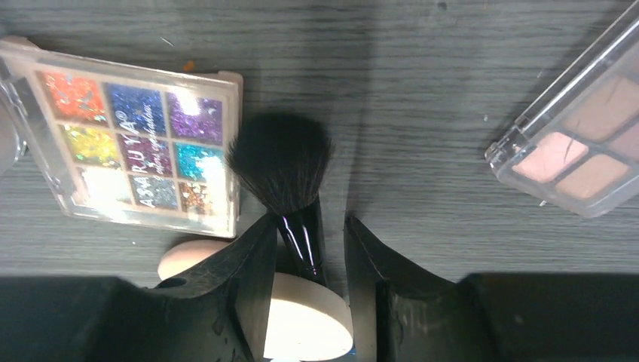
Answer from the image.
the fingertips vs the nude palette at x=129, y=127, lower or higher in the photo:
lower
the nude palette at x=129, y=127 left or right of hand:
left
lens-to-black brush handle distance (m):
0.13
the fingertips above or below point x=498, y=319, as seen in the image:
above
